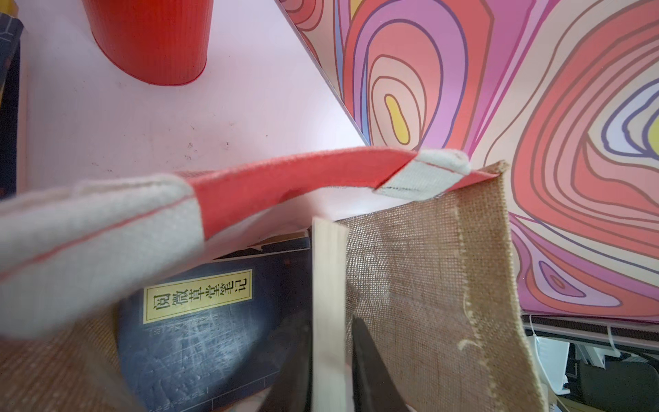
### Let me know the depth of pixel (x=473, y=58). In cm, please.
32.0 cm

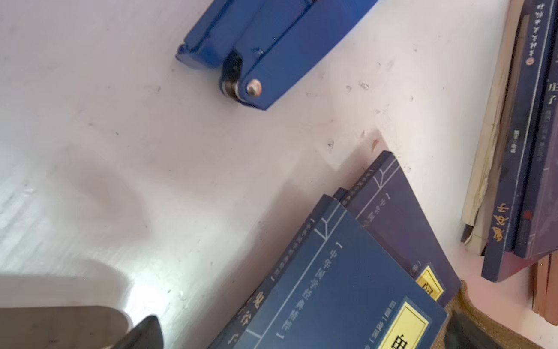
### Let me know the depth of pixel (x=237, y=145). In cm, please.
13.6 cm

